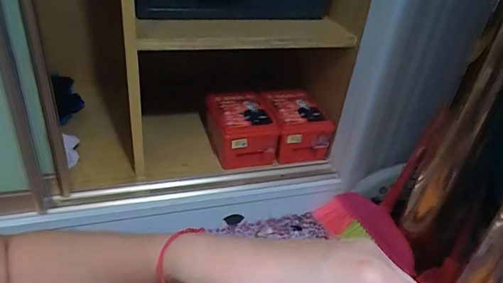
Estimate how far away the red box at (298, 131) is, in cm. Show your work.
Endpoints: (261, 92), (325, 158)
Real size ≈ 23.3 cm
Apparent size = sqrt((325 - 261)^2 + (158 - 92)^2) = 92 px
Focal length ≈ 400 px
Depth = focal length * real size / apparent size = 400 * 23.3 / 92 = 101.3 cm
